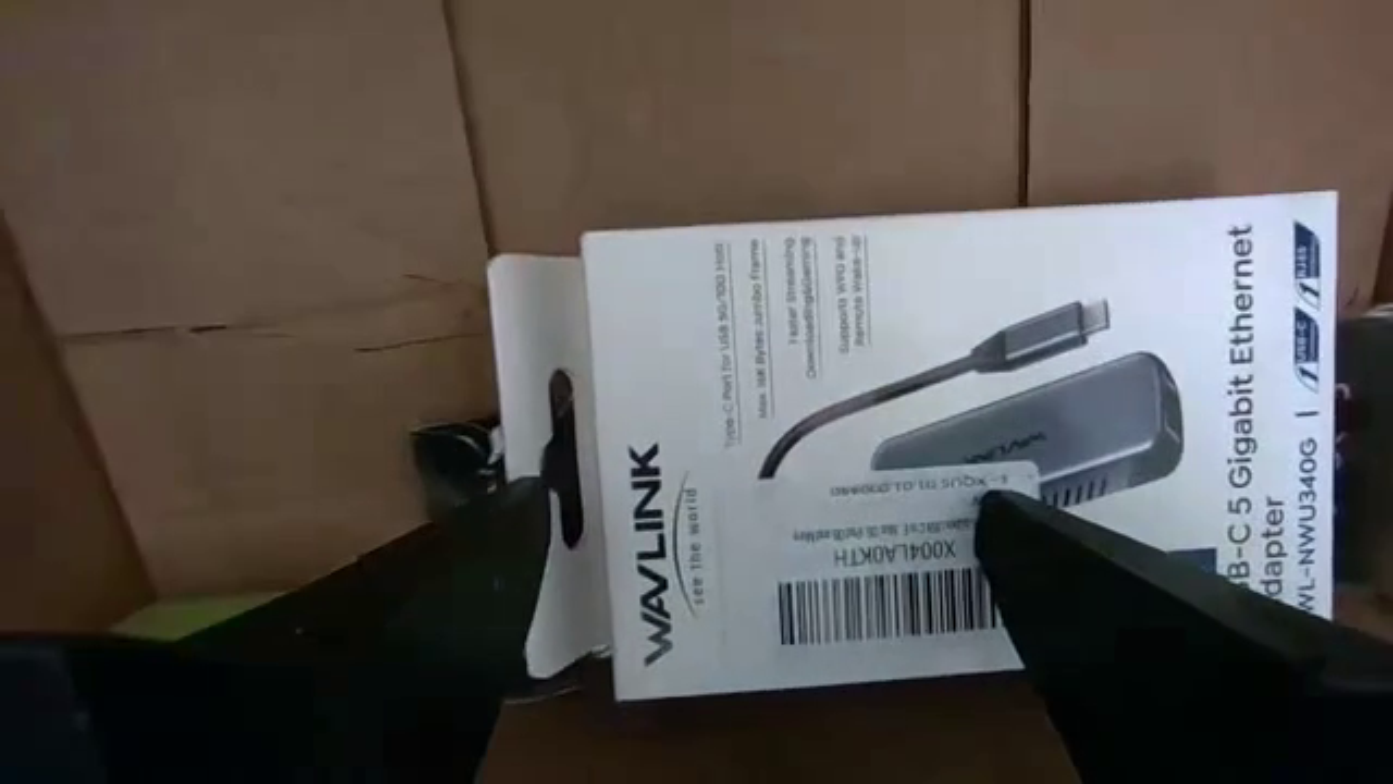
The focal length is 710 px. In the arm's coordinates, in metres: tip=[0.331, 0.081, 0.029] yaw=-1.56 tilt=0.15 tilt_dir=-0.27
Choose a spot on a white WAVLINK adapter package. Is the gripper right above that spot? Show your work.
White WAVLINK adapter package: pixel (915, 436)
Spot straight below the gripper: (767, 522)
Error right in the image ~ 0.022 m
Error up in the image ~ 0.014 m
Image right, in the arm's axes = (cos(yaw), sin(yaw)) = (cos(-1.56), sin(-1.56)) = (0.011, -1.000)
Image up, in the arm's axes = (-sin(yaw), cos(yaw)) = (1.000, 0.011)
Move = error right * image right + error up * image up = 0.022 * (0.011, -1.000) + 0.014 * (1.000, 0.011) = (0.014, -0.022) m
Goal = tip + move = (0.331, 0.081) + (0.014, -0.022) = (0.345, 0.059) m
Distance to move = sqrt(0.014**2 + (-0.022)**2) = 0.026 m
Lined up (within 0.02 m)? 0.026 >= 0.02, so no
